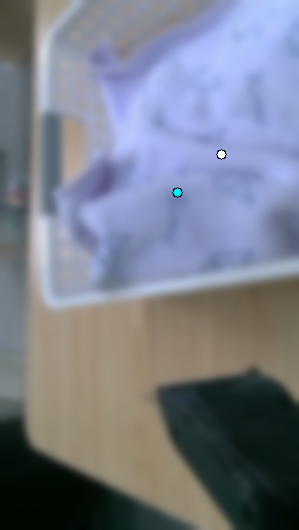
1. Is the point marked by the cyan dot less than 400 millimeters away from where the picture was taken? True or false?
true
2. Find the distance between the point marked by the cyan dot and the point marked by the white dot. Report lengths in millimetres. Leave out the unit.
29
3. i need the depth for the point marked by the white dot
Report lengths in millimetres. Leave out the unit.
192
